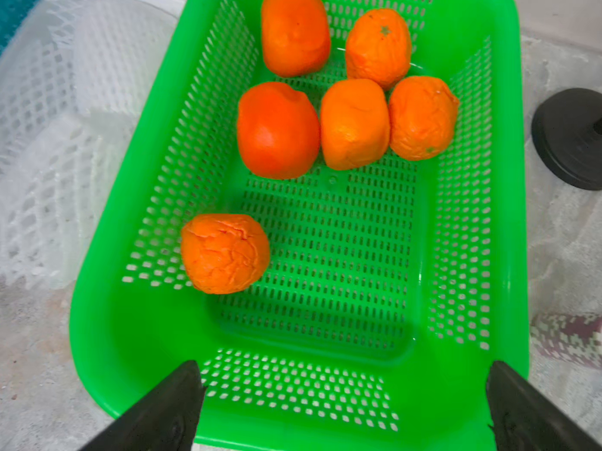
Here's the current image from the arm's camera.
In the left-right direction, how far is the bare orange at 296,41 from the fingers, in cm? left: 4.3 cm
Looking at the image, how far left or right of the fingertips is the green basket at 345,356, in cm? right: 0.3 cm
Along the gripper's pointing direction, how far is the fingertip plane from the bare orange at 296,41, in cm? 24.3 cm
how far ahead along the gripper direction is the green basket
Answer in cm. 10.9 cm
How far above or below the gripper's pointing line does the bare orange at 296,41 sit in the in-hand camera, in cm? up: 9.7 cm
